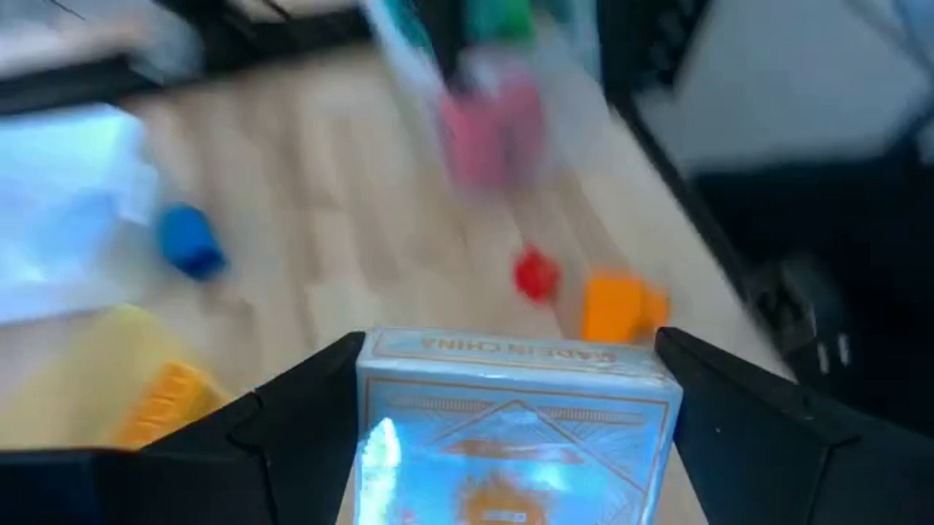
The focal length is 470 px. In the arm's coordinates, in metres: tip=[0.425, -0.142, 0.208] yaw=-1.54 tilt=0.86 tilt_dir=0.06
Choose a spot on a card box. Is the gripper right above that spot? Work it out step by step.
Card box: at (520, 436)
Where the gripper would land: (514, 349)
Error right in the image: about -0.001 m
Error up in the image: about -0.021 m
Image right, in the arm's axes = (cos(yaw), sin(yaw)) = (cos(-1.54), sin(-1.54)) = (0.031, -1.000)
Image up, in the arm's axes = (-sin(yaw), cos(yaw)) = (1.000, 0.031)
Move = error right * image right + error up * image up = -0.001 * (0.031, -1.000) + (-0.021) * (1.000, 0.031) = (-0.021, 0.000) m
Target = tip + move = (0.425, -0.142) + (-0.021, 0.000) = (0.404, -0.142) m
Distance to move = sqrt((-0.021)^2 + 0.000^2) = 0.021 m
Lined up (within 0.02 m)? 0.021 >= 0.02, so no
